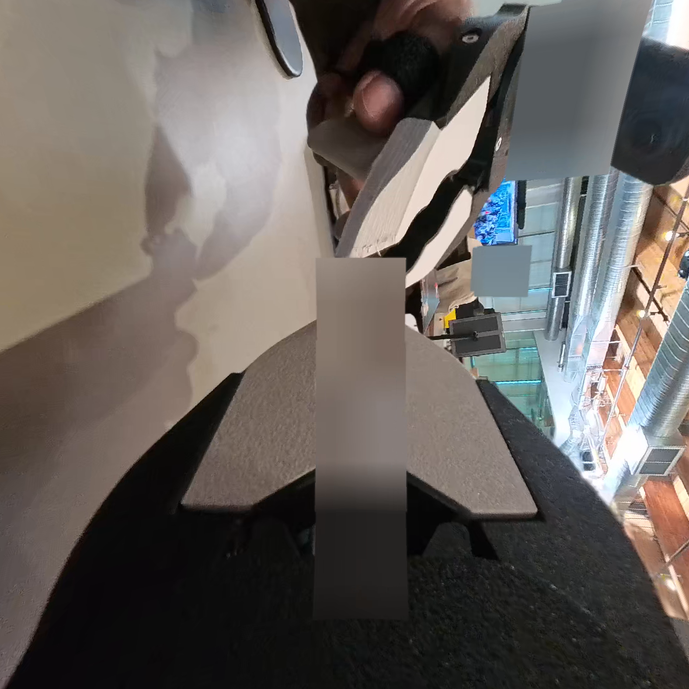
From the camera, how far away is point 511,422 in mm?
81

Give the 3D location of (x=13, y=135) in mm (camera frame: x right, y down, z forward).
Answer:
(-111, -71, 124)

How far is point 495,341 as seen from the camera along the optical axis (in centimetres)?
202.6

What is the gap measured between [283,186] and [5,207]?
0.205m

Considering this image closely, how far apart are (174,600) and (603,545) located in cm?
6.7

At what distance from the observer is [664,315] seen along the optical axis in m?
4.125

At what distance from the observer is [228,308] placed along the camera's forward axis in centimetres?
22.0

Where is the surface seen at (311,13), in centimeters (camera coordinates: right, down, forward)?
(-1.8, -19.2, 20.2)

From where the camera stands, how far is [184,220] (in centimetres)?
19.2

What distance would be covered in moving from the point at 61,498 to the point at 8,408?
37 mm

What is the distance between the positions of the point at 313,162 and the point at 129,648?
0.384 meters

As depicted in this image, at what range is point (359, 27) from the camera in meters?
0.190

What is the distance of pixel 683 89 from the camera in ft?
0.423

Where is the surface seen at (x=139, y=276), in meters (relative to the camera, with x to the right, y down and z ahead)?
(-0.093, -0.031, 0.165)

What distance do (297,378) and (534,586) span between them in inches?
2.58

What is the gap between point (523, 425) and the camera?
0.262ft

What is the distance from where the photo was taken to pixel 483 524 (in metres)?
0.062

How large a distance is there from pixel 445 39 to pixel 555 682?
199 mm
